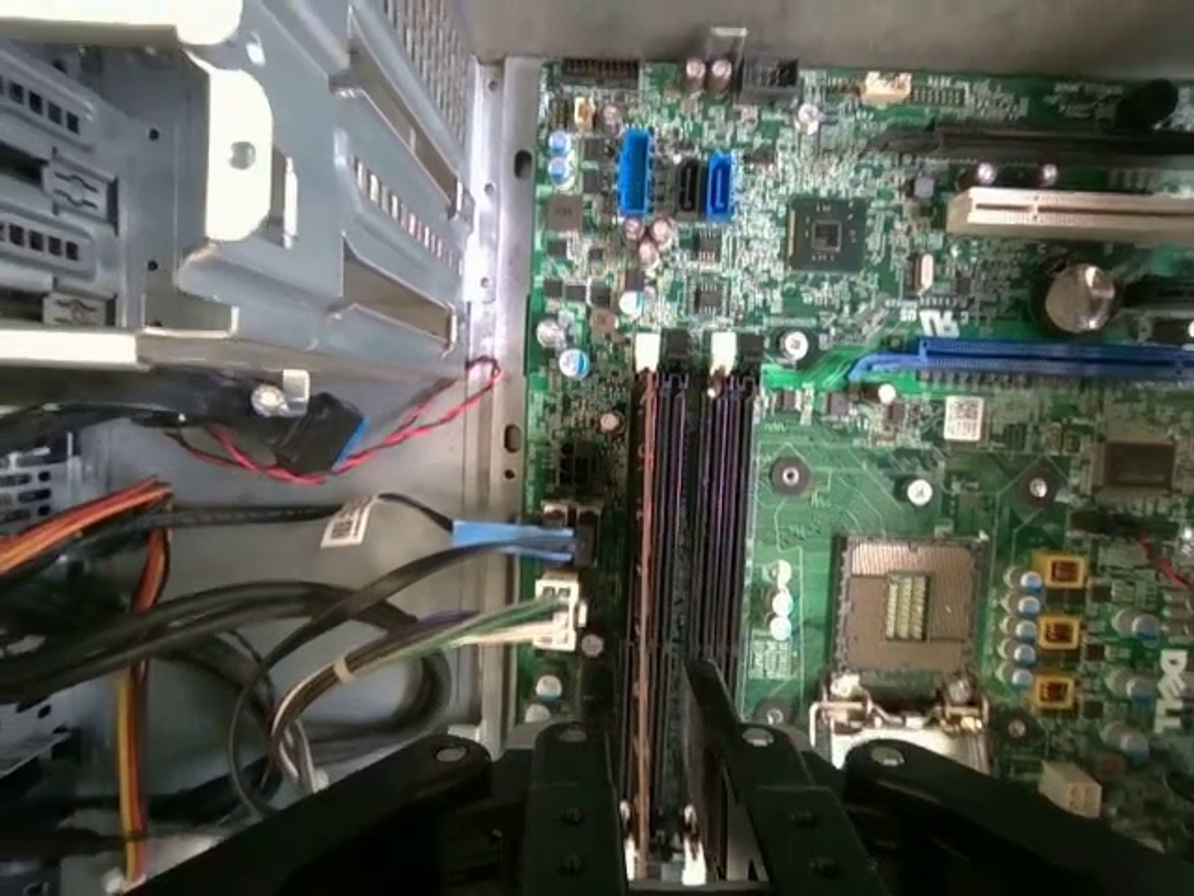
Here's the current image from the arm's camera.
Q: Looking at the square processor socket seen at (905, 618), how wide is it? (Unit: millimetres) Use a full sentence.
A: The square processor socket seen at (905, 618) has a width of 41 millimetres.
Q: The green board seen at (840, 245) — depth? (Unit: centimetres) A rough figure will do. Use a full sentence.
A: The green board seen at (840, 245) sits 22 centimetres from the camera.
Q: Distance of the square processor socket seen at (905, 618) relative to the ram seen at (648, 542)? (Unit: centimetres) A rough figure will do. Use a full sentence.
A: The Euclidean distance from the ram seen at (648, 542) to the square processor socket seen at (905, 618) measures 8 centimetres.
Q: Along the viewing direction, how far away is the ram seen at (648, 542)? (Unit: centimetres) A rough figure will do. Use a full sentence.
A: In this image, the depth of the ram seen at (648, 542) is roughly 22 centimetres.
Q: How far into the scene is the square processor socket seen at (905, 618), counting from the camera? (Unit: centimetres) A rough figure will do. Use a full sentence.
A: The square processor socket seen at (905, 618) is at a depth of 22 centimetres.
